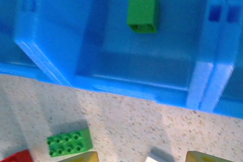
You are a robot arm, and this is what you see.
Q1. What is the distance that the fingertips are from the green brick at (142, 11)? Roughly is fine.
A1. about 17 centimeters

